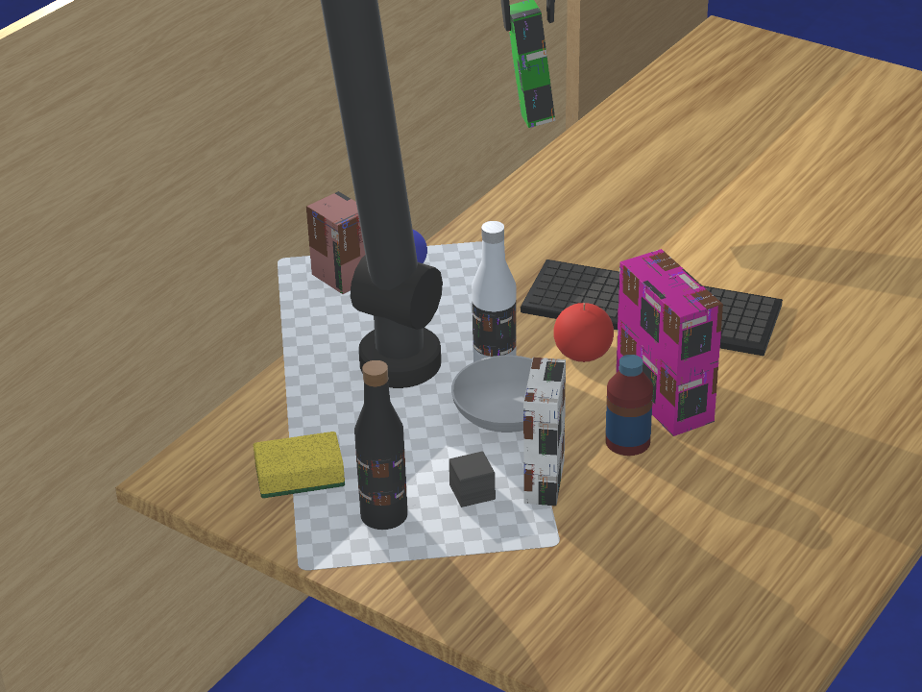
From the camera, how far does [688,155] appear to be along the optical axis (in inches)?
119.52

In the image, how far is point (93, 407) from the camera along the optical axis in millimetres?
2816

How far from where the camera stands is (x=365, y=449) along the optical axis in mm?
2236

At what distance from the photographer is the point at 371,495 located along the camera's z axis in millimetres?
2277

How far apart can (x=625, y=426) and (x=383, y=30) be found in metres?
1.049

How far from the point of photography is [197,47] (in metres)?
2.745

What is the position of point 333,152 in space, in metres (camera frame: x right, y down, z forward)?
(-0.216, -0.329, 3.134)

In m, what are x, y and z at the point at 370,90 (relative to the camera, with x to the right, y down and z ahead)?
(-0.110, -0.310, 2.242)

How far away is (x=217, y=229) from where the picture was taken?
9.618 ft

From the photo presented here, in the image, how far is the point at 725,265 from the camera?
2.770m

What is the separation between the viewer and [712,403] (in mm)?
2444

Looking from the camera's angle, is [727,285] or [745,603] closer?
[745,603]

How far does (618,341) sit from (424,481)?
34.4cm

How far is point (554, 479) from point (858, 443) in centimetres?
42.3

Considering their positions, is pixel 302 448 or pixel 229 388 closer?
pixel 302 448

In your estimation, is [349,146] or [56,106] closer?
[349,146]

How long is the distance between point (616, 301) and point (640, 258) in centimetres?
23.5
